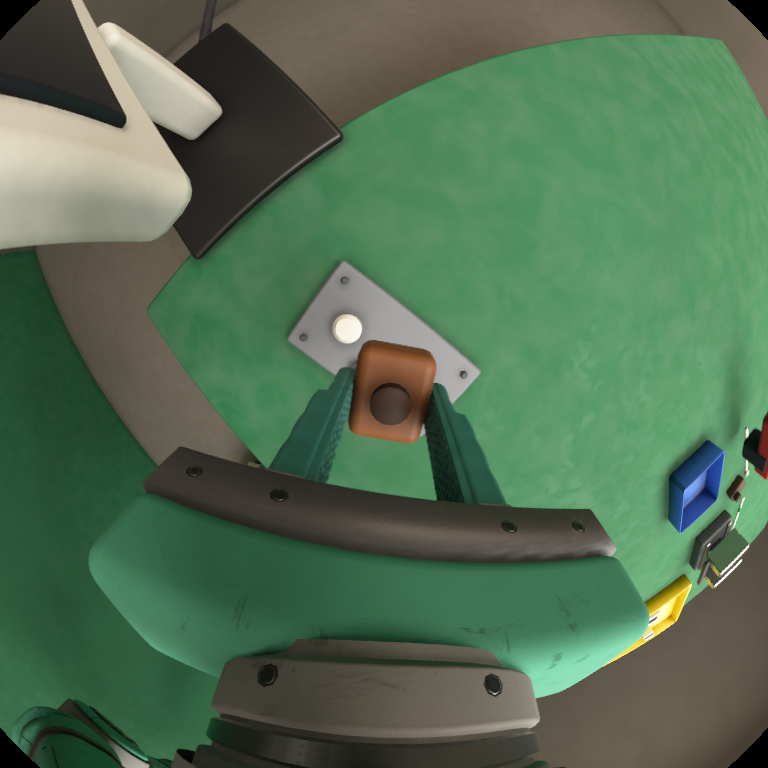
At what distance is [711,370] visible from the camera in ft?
0.98

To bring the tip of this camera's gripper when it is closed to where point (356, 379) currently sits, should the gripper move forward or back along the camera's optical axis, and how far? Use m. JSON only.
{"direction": "back", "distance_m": 0.025}

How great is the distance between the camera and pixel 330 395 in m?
0.15

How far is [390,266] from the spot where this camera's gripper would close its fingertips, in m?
0.14

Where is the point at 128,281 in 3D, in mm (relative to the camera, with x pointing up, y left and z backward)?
(453, 1130, -994)

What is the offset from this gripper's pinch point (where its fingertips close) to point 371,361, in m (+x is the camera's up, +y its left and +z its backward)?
(0.018, 0.011, 0.032)

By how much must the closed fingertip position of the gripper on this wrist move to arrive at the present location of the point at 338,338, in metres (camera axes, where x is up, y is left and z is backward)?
(0.049, 0.047, -0.084)

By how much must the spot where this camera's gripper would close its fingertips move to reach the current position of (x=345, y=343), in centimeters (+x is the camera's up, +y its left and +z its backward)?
(4.5, 4.2, -9.5)

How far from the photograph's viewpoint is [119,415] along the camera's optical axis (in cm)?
123.2

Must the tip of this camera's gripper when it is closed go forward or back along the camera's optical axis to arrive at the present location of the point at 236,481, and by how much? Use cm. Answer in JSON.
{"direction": "back", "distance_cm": 13.9}

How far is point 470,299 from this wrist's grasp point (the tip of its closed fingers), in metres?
0.15

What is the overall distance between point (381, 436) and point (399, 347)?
57mm

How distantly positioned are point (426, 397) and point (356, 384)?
0.139 feet

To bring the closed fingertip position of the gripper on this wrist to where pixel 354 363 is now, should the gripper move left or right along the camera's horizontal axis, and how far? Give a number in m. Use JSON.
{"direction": "left", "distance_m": 0.033}

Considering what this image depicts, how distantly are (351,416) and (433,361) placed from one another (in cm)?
6.1

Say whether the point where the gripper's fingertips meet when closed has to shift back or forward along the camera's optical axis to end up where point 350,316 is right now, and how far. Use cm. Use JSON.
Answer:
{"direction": "forward", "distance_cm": 7.7}

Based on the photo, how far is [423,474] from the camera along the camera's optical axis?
36.4 cm

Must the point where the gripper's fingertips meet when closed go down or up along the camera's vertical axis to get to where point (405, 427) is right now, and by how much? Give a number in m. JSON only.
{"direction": "down", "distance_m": 0.022}

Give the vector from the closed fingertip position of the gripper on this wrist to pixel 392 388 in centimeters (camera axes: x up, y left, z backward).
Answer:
(0.3, -0.1, 3.6)

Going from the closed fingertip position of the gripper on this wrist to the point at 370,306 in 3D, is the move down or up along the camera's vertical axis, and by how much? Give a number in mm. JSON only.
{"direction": "up", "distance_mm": 79}
